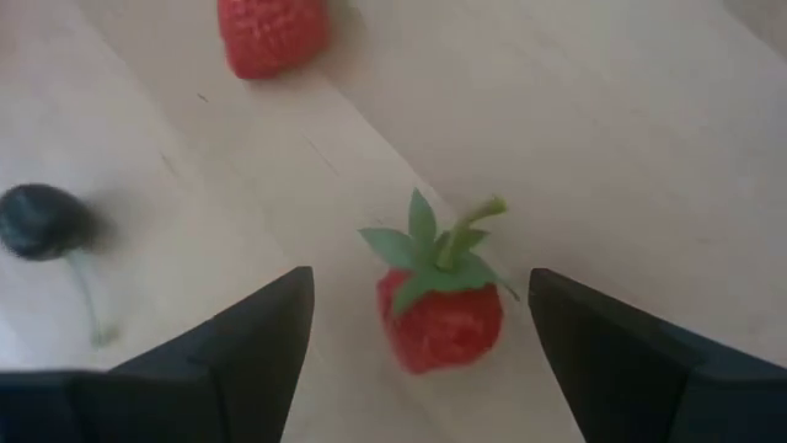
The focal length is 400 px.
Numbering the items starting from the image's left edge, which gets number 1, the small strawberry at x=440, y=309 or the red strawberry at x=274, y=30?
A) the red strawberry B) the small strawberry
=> A
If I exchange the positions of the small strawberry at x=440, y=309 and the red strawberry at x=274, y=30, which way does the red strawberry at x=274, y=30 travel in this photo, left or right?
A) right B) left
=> A
